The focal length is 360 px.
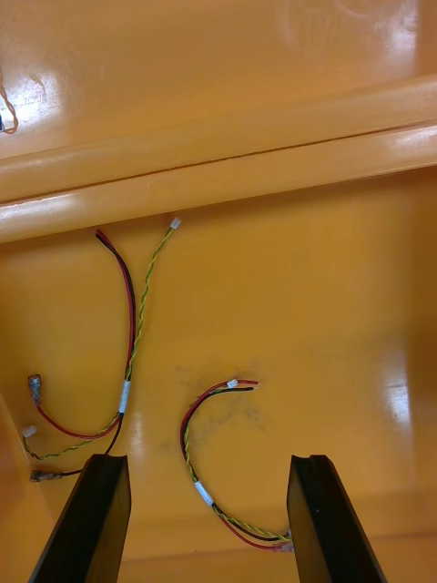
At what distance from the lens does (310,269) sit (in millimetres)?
210

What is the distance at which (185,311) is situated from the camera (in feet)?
0.722

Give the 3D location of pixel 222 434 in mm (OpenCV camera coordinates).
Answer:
(8, 99, 247)

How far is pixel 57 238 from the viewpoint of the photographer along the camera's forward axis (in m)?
0.208

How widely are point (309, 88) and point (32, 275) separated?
0.187m

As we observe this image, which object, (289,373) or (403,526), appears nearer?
(289,373)

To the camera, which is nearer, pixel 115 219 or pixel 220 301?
pixel 115 219

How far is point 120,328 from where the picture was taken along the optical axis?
0.225 meters

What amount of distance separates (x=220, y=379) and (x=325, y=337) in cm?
7.2

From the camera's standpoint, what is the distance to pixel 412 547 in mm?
266

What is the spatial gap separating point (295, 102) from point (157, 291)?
12.8 cm

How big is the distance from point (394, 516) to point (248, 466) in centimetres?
11.9

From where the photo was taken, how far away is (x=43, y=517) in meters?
0.270

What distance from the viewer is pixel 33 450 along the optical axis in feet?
0.837

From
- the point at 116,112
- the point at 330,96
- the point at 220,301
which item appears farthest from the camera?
the point at 220,301

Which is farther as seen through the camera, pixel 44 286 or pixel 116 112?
pixel 44 286

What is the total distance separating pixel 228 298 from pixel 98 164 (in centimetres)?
11.0

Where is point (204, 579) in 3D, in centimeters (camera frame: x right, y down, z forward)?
(-0.5, 22.0, 27.1)

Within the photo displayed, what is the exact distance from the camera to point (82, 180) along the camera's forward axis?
0.450 ft

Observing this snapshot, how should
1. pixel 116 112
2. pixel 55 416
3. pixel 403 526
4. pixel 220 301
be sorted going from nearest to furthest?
1. pixel 116 112
2. pixel 220 301
3. pixel 55 416
4. pixel 403 526

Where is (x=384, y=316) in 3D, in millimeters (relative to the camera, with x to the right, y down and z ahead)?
(106, 15, 218)

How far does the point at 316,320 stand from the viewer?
0.220 metres

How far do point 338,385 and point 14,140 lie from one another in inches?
9.48
